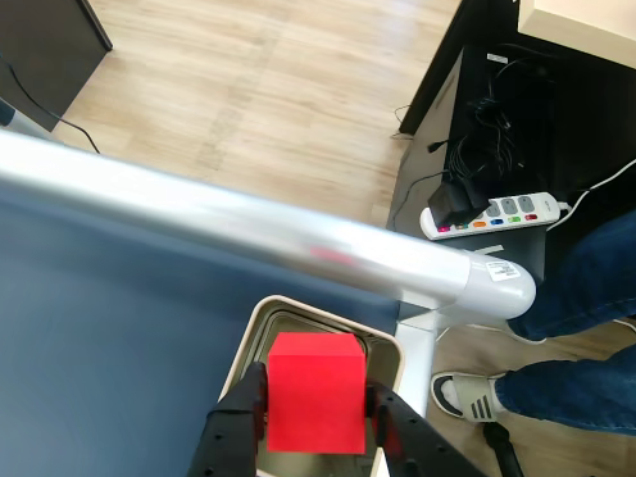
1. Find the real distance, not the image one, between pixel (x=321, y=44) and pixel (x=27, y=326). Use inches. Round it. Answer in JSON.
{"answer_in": 45}
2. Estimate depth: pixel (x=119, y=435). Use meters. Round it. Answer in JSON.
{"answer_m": 0.18}
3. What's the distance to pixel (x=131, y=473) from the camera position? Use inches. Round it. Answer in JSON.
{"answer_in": 7}
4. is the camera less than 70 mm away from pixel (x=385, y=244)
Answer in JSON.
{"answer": false}
